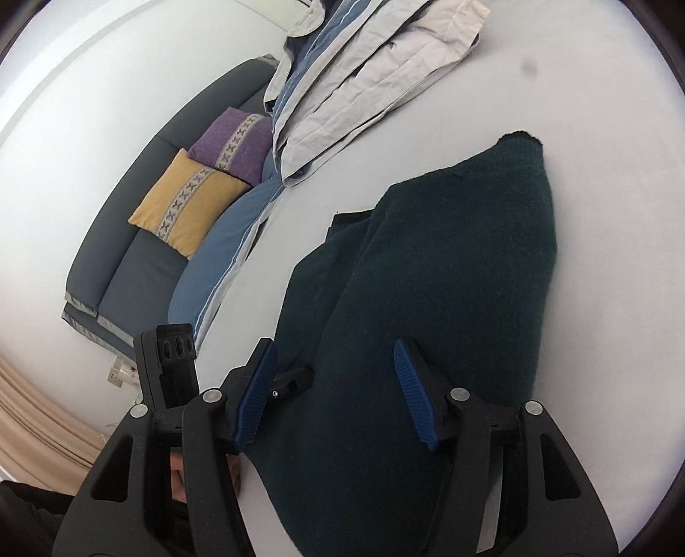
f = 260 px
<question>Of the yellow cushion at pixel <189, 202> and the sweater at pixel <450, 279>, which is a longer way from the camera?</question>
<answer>The yellow cushion is more distant.</answer>
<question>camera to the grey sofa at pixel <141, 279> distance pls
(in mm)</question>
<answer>Maybe 1048mm.</answer>
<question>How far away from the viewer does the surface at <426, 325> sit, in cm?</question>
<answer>Its depth is about 13.1cm.</answer>
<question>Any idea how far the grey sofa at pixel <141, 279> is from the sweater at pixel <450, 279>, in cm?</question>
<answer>About 137.4cm, straight-line.</answer>
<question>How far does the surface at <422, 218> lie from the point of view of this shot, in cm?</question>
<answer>Close to 16.7cm.</answer>
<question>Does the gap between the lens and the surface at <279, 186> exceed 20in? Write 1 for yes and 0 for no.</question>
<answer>1</answer>
